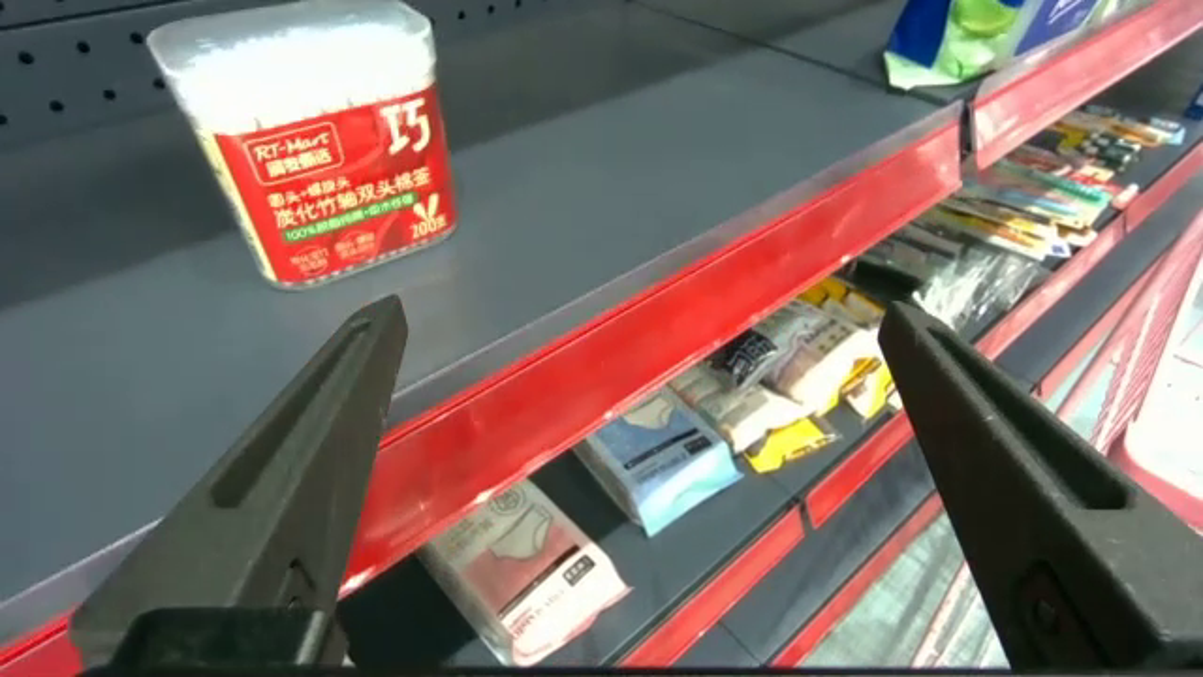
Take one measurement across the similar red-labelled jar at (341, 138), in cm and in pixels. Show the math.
True span ≈ 8.1 cm
Endpoints: (209, 158), (441, 123)
Apparent span = √((441 − 209)² + (158 − 123)²) = 235 px
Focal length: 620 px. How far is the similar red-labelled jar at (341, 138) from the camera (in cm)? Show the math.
Depth = focal length × true span / apparent span = 620 × 8.1 / 235 = 21.4 cm
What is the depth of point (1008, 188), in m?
1.02
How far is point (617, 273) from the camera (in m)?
0.25
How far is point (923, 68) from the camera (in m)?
0.38
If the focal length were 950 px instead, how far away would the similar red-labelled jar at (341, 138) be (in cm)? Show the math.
Depth = focal length × true span / apparent span = 950 × 8.1 / 235 = 32.7 cm
